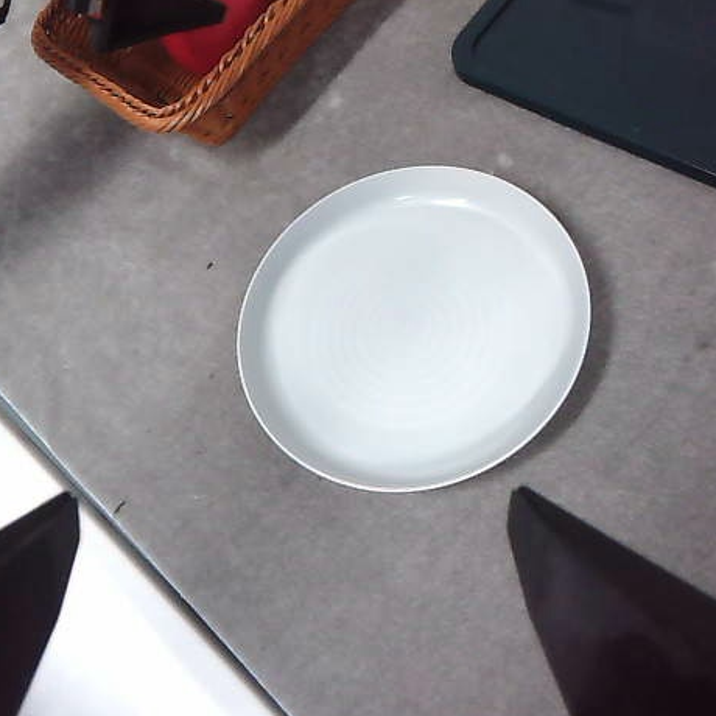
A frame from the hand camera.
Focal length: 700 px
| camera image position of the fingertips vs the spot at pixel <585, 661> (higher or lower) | higher |
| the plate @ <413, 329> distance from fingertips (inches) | 10.5 |
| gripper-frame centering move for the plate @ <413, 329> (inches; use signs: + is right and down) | (2.5, 2.3) |
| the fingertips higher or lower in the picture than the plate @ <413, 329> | lower |
